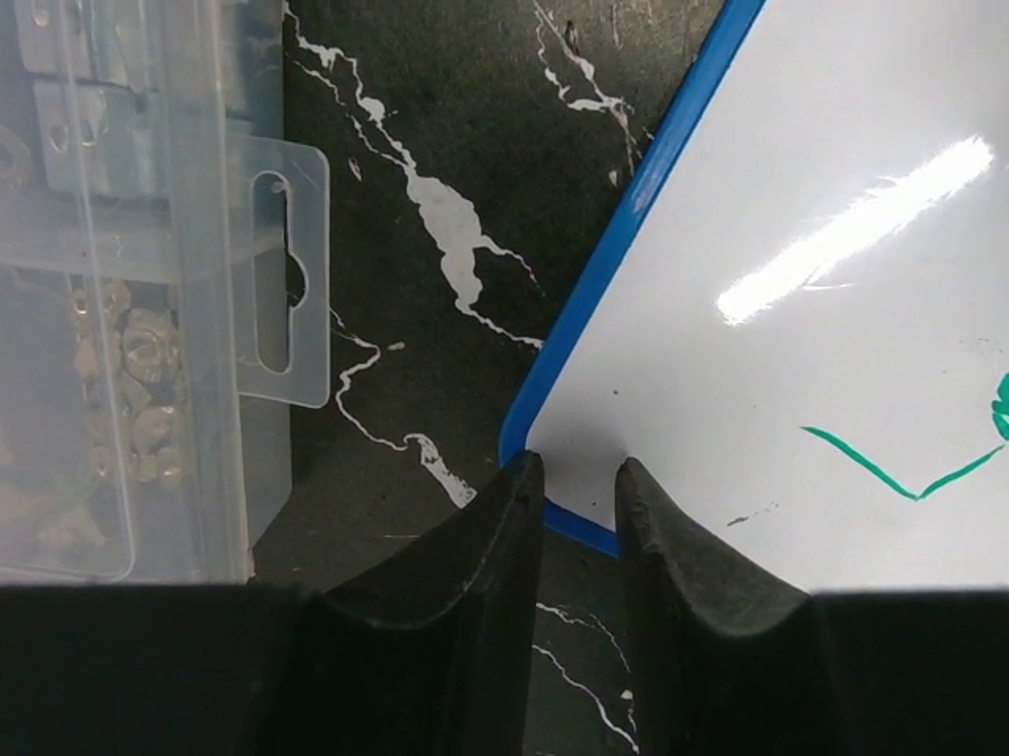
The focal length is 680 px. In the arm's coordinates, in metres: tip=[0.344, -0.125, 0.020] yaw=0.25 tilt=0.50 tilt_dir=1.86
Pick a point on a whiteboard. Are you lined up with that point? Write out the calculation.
Whiteboard: pixel (916, 347)
Spot straight below the gripper: (576, 456)
Error right in the image: about 0.071 m
Error up in the image: about 0.027 m
Image right, in the arm's axes = (cos(yaw), sin(yaw)) = (cos(0.25), sin(0.25)) = (0.969, 0.247)
Image up, in the arm's axes = (-sin(yaw), cos(yaw)) = (-0.247, 0.969)
Move = error right * image right + error up * image up = 0.071 * (0.969, 0.247) + 0.027 * (-0.247, 0.969) = (0.062, 0.044) m
New position = tip + move = (0.344, -0.125) + (0.062, 0.044) = (0.406, -0.081) m
Distance to move = sqrt(0.062^2 + 0.044^2) = 0.076 m
Lined up (within 0.02 m)? 0.076 >= 0.02, so no
